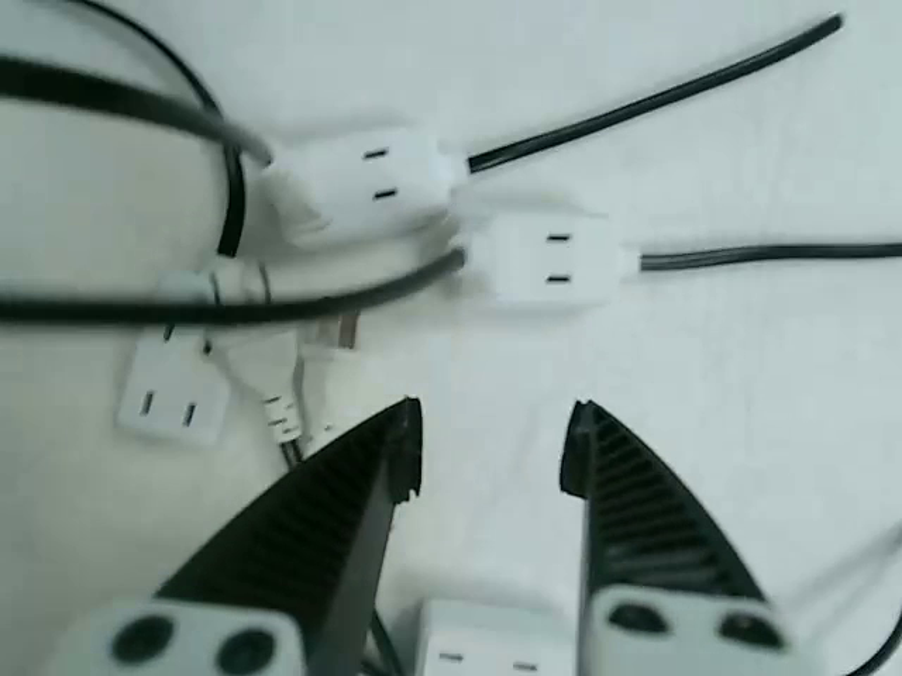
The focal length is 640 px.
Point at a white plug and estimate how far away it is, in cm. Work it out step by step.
Pixel: (364, 186)
Endpoints: (273, 201), (467, 169)
Apparent size = sqrt((467 - 273)**2 + (201 - 169)**2) = 197 px
True size ~ 5.9 cm
Depth = focal length * true size / apparent size = 640 * 5.9 / 197 = 19.2 cm
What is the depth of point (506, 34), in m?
0.198
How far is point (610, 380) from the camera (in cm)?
20.2
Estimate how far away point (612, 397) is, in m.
0.203
